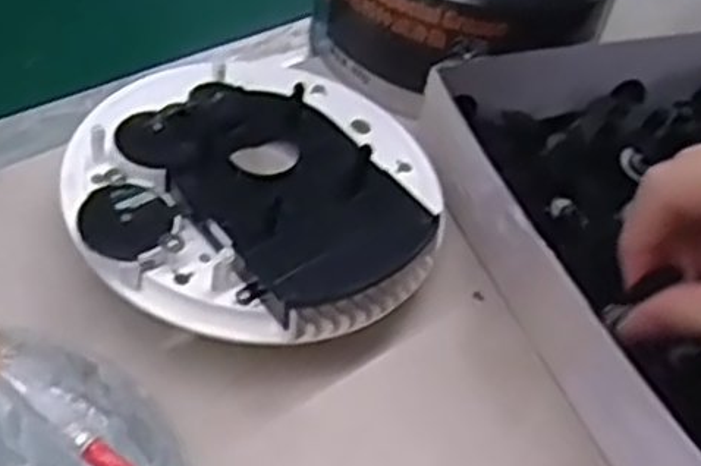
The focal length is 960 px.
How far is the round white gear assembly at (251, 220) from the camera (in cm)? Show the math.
Edge pixels: (59, 203), (443, 203)
Actual size ≈ 12.7 cm
Size in the image = 443 − 59 = 384 px
Distance from the camera = focal length × actual size / size in the image = 960 × 12.7 / 384 = 31.8 cm
